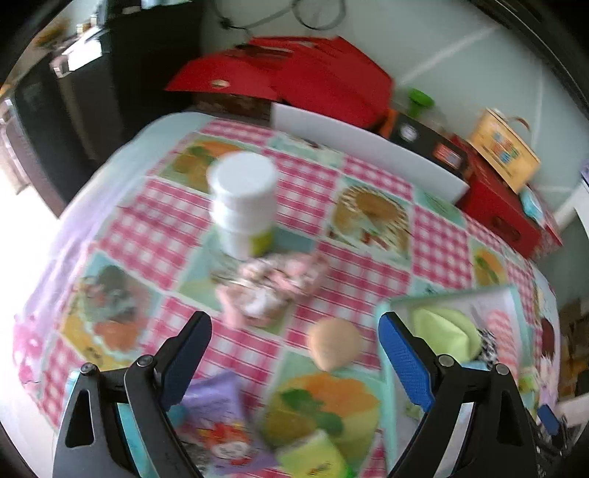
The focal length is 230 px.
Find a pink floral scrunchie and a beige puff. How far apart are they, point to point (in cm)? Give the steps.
Pink floral scrunchie: pixel (271, 290), depth ≈ 19.7 cm
Beige puff: pixel (333, 347), depth ≈ 18.7 cm
Difference in the image plane ≈ 7.5 cm
Depth difference = 19.7 - 18.7 = 1.0 cm
Total distance = sqrt(difference in the image plane^2 + depth difference^2) = sqrt(7.5^2 + 1.0^2) = 7.6 cm
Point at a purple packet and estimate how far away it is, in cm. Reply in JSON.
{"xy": [217, 422], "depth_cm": 14.1}
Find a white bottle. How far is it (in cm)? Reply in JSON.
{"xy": [242, 206], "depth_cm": 15.6}
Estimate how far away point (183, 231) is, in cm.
23.9
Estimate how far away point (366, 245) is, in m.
0.266
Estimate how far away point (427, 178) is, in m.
0.363
